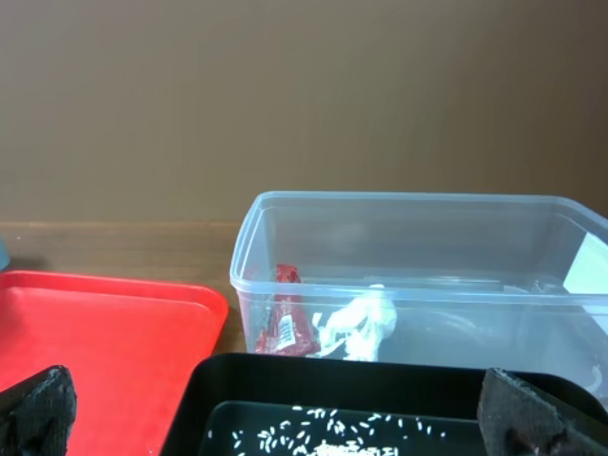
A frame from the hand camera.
The black tray at (x=238, y=381) has a depth from the camera of 0.32 m.
The lateral shift required before the jaws line up with the red tray at (x=129, y=330) is 0.14 m to the left.
The sideways correction needed to align the end effector with the black tray at (x=238, y=381) is 0.03 m to the left.
